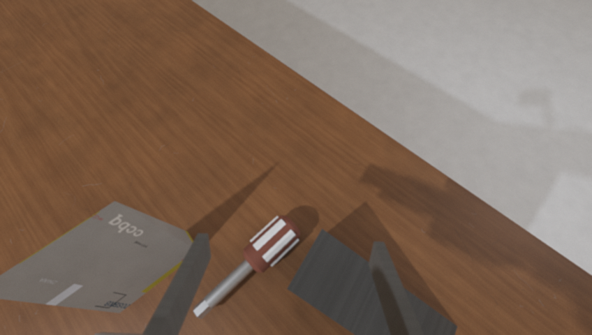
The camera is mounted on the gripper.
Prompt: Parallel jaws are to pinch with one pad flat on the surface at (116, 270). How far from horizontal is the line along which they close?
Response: 13°

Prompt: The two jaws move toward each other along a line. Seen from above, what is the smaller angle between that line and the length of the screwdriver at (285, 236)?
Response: 45°

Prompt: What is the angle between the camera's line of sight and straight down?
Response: 24°

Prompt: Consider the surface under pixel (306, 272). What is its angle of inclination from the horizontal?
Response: 22°

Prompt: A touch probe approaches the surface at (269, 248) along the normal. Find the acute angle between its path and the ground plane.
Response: 83°

